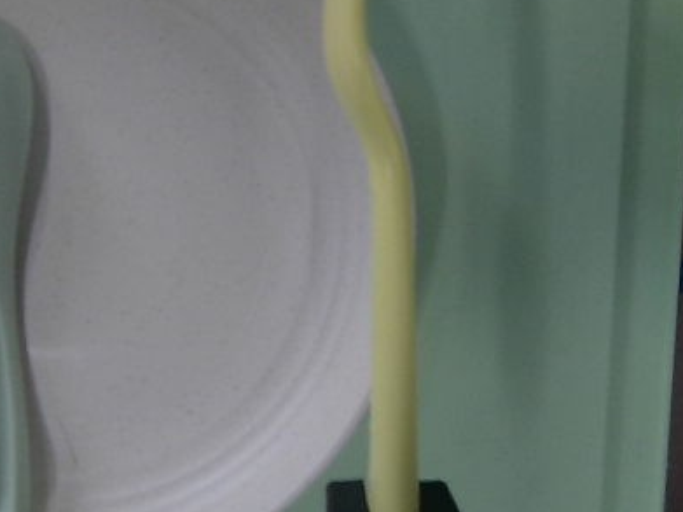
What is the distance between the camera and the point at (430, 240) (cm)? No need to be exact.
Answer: 25 cm
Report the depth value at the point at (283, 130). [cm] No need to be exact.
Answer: 24 cm
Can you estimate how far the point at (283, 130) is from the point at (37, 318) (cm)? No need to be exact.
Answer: 9 cm
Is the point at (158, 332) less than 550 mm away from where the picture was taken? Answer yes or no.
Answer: yes
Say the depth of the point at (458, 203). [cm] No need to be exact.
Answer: 25 cm
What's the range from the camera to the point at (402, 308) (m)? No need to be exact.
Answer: 0.15 m
